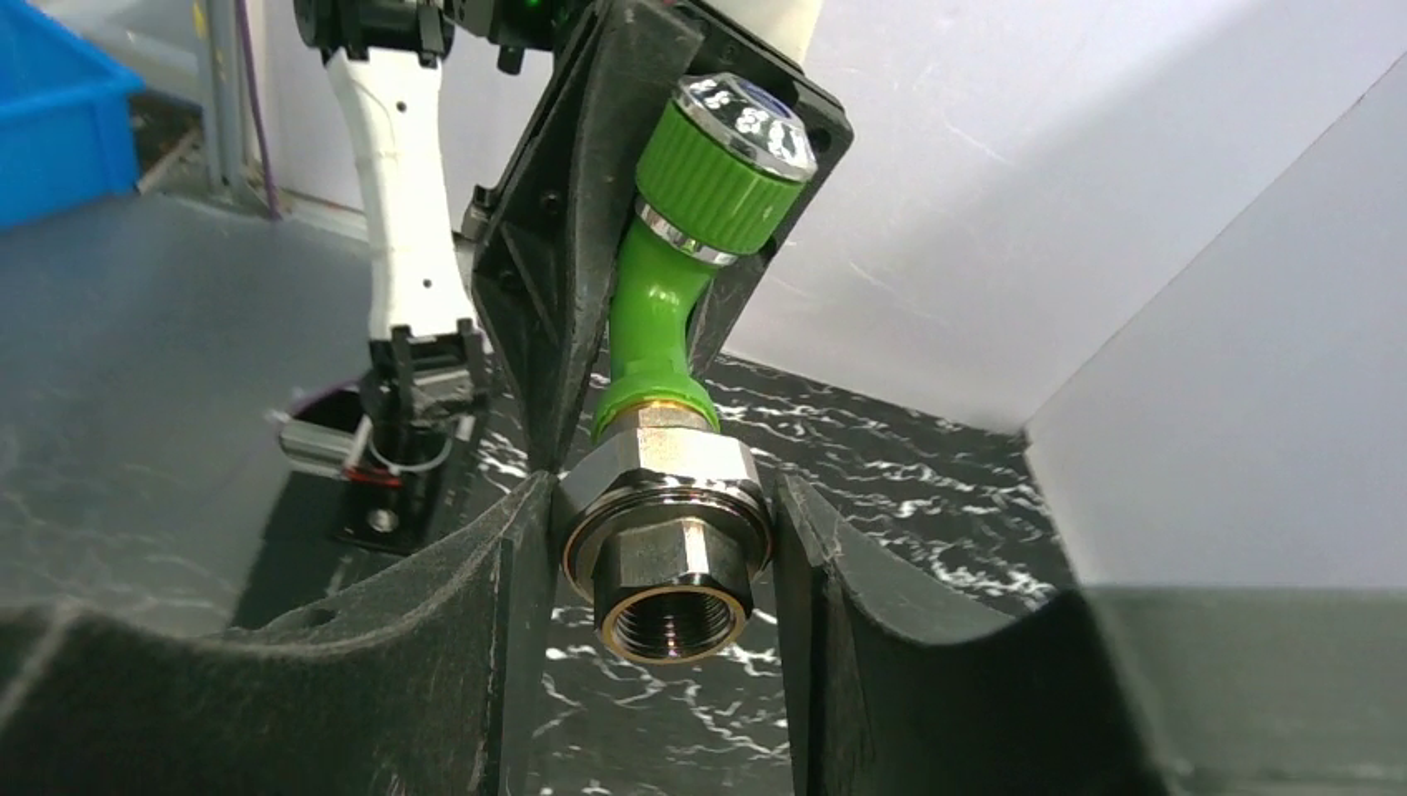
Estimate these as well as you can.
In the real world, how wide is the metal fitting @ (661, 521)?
3.7 centimetres
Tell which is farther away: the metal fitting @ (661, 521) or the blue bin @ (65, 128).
the blue bin
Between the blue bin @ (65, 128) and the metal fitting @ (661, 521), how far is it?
75.7 centimetres
